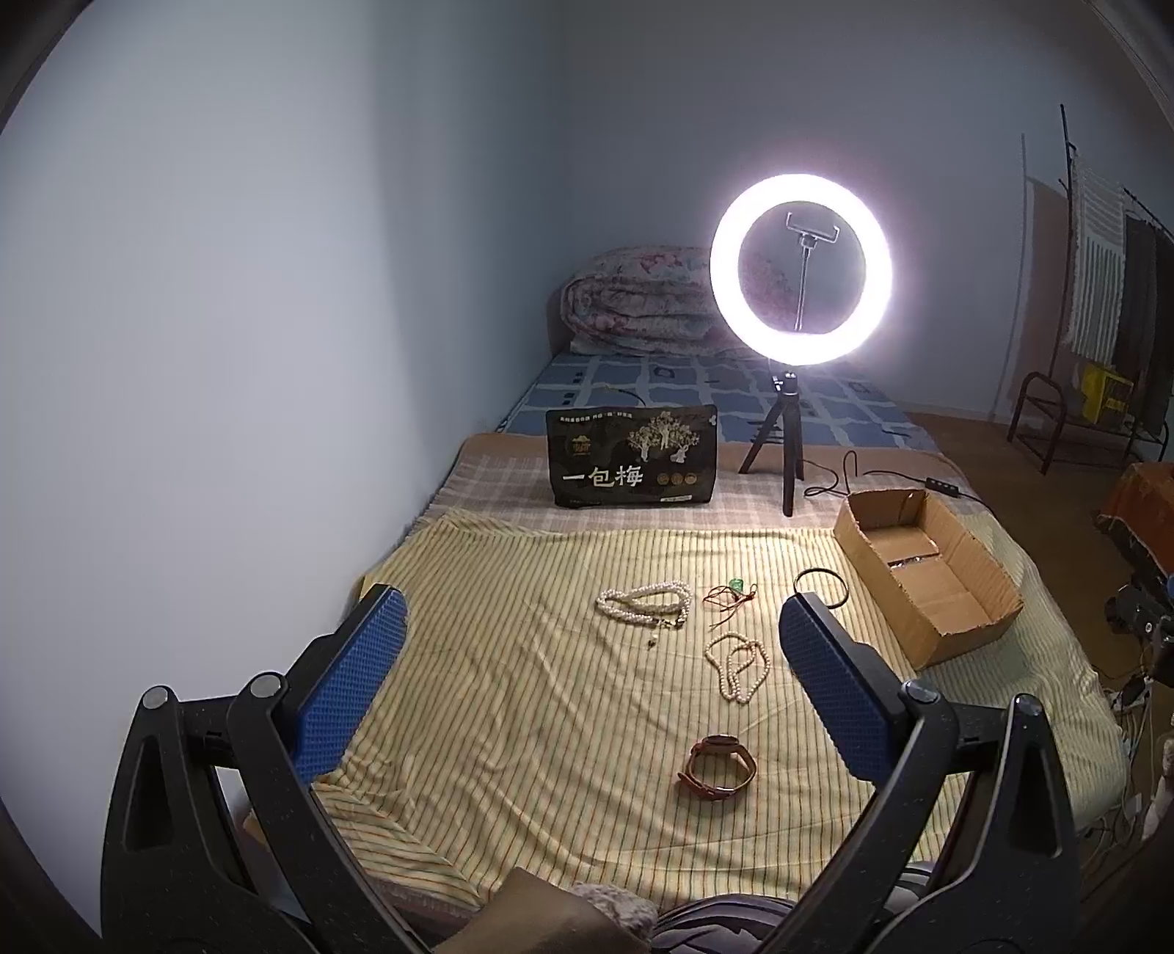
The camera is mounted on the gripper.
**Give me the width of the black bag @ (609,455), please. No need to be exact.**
Looks like 14 centimetres.

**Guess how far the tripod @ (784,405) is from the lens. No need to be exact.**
I'd say 61 centimetres.

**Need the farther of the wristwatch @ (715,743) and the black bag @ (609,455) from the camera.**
The black bag is the more distant one.

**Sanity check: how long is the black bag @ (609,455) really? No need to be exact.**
Best guess, 24 centimetres.

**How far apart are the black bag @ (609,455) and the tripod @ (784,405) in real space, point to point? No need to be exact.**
It comes to 26 centimetres.

